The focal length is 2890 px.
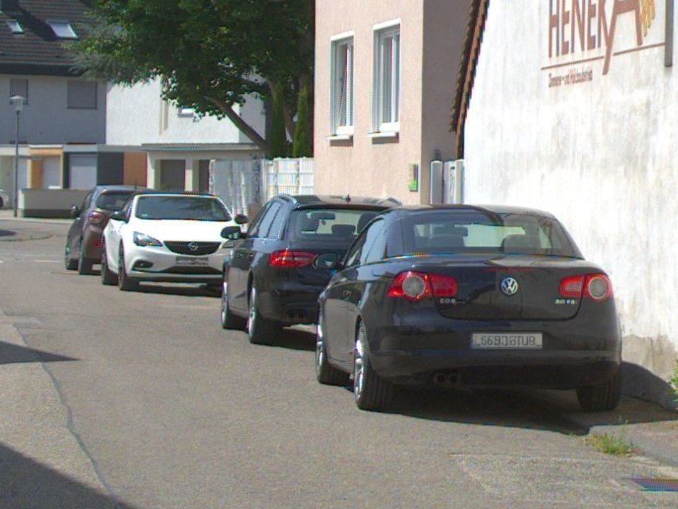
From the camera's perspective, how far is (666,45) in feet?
67.2

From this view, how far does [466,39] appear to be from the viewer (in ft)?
112

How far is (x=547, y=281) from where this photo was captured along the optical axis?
19.0 meters

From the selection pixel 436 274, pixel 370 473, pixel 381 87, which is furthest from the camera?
pixel 381 87

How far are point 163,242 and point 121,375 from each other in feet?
61.3

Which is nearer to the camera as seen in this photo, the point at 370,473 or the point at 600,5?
the point at 370,473

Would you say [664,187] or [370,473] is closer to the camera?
[370,473]

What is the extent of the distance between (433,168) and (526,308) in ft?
52.7

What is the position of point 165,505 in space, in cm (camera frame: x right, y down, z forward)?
(-81, 116, 1359)

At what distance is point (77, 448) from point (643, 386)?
16.6ft

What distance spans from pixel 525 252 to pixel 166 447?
3827 mm

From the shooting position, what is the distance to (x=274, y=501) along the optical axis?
13588mm

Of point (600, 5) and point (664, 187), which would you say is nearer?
point (664, 187)

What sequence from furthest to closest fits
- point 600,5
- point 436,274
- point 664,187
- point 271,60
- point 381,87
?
point 271,60, point 381,87, point 600,5, point 664,187, point 436,274

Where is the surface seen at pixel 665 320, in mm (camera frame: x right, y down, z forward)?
(2330, 472, 20516)

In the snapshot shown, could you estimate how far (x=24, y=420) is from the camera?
18134 millimetres

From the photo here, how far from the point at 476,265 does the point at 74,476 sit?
4.87 meters

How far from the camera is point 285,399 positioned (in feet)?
65.7

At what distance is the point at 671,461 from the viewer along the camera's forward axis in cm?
1698

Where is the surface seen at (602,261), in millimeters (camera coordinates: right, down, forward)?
(1741, 47, 19016)

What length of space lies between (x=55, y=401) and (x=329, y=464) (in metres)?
4.31

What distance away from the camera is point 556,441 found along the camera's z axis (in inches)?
693

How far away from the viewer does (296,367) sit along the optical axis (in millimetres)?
23767
